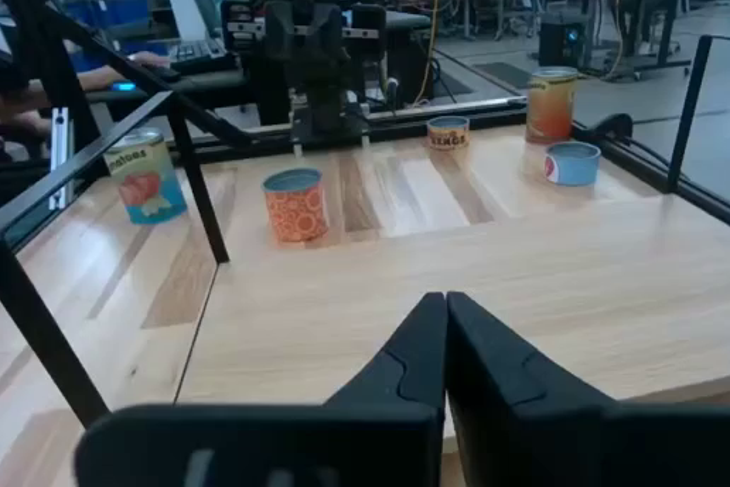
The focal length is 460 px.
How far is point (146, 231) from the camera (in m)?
0.53
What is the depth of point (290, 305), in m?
0.32
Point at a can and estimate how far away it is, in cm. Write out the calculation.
Pixel: (136, 159)
Opposite edges: (118, 189), (171, 165)
Size in pixels = sqrt((171 - 118)^2 + (189 - 165)^2) = 58 px
Actual size: about 6.4 cm
Depth = focal length * actual size / size in pixels = 460 * 6.4 / 58 = 50.8 cm
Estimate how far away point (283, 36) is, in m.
0.51
